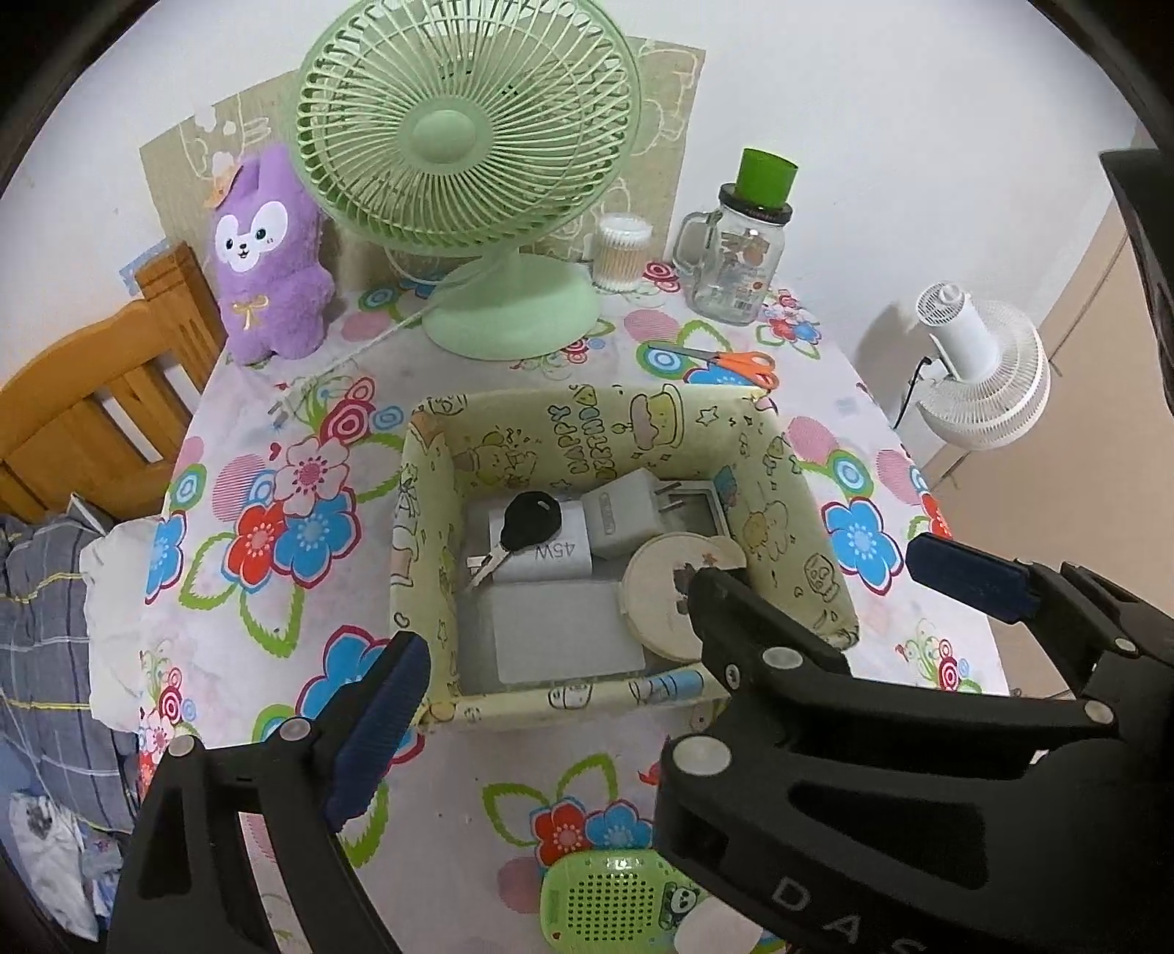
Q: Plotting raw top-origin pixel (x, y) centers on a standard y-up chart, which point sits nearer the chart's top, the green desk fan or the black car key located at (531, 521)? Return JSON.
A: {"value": "the black car key"}
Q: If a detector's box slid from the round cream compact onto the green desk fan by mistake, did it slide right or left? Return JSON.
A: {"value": "left"}
